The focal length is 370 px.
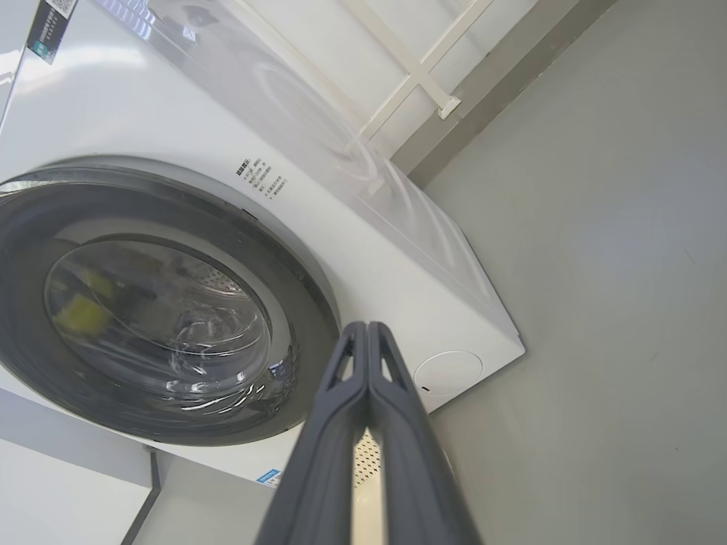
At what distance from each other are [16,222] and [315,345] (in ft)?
1.098

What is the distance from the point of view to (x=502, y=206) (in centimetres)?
85.1

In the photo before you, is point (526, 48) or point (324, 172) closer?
point (324, 172)

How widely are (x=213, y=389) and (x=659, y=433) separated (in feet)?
1.908

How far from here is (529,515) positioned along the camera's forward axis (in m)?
0.450

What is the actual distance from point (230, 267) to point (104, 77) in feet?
0.676

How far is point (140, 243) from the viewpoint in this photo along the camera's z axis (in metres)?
0.429

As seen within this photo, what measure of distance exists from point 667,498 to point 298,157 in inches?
20.02

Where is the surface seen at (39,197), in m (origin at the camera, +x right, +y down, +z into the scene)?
(-0.304, -0.071, 0.335)

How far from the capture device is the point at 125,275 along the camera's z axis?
0.468m

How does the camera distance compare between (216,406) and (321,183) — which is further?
(216,406)

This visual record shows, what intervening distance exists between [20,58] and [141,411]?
1.579 ft

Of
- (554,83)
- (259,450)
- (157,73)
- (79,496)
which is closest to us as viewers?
(157,73)

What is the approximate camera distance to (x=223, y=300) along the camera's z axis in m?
0.508

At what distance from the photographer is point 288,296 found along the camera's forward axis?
16.42 inches

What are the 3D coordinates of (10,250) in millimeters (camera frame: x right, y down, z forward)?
(-374, -23, 376)

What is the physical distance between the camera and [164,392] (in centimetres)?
57.6

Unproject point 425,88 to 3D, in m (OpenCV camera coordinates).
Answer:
(0.189, -0.557, 1.129)

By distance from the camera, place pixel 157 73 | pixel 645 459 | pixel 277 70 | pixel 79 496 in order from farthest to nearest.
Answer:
pixel 79 496
pixel 277 70
pixel 645 459
pixel 157 73

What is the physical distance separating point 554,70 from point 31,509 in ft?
7.769

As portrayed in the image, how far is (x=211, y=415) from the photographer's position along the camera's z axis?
1.875ft

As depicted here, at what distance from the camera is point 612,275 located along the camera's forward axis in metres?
0.547

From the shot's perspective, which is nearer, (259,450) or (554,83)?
(259,450)
